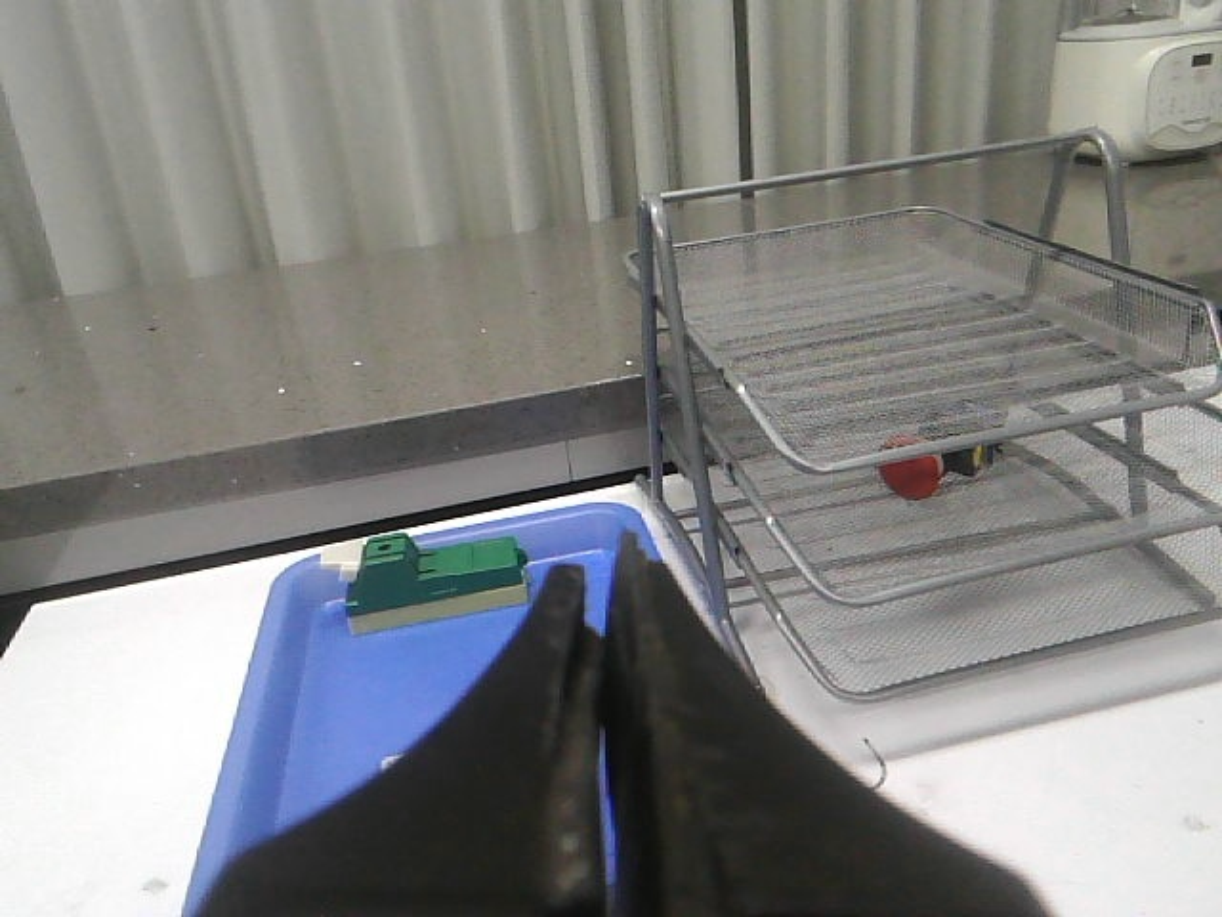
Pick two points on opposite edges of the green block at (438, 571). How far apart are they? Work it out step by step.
Real span ≈ 11.6 cm
Edges: (348, 589), (524, 555)
Span in the image = √((524 − 348)² + (589 − 555)²) = 179 px
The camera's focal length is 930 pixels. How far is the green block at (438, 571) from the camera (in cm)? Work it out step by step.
Depth = focal length × real span / span in the image = 930 × 11.6 / 179 = 60.3 cm
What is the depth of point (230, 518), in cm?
72.2
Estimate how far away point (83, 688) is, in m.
0.603
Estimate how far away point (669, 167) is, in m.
1.294
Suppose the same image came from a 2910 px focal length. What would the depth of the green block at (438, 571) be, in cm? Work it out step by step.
Depth = focal length × real span / span in the image = 2910 × 11.6 / 179 = 188.6 cm
